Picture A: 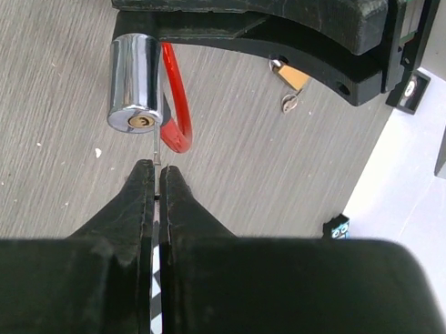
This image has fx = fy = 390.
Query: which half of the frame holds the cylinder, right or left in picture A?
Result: left
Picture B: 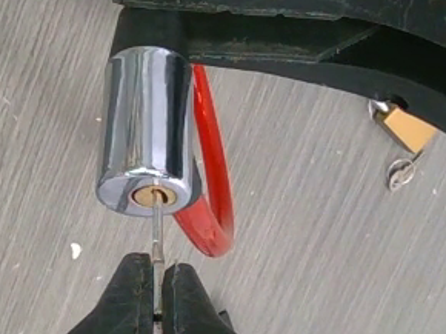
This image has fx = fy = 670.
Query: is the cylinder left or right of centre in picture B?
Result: left
